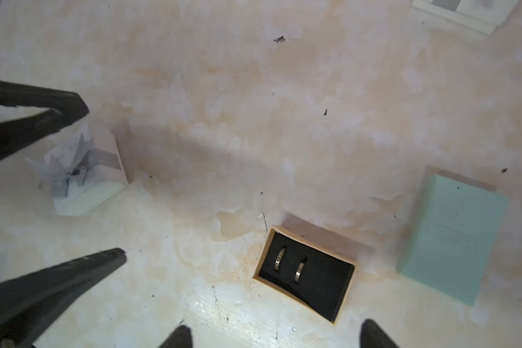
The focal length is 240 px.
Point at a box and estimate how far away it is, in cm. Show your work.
Pixel: (319, 290)
Edge pixels: (261, 253), (346, 294)
Size in pixels = √((346 − 261)² + (294 − 253)²) = 94 px
Physical size ≈ 7.9 cm
Distance from the camera = focal length × physical size ÷ size in pixels = 240 × 7.9 ÷ 94 = 20.2 cm
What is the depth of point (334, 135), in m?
0.23
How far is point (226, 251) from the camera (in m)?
0.25
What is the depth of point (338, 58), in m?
0.24
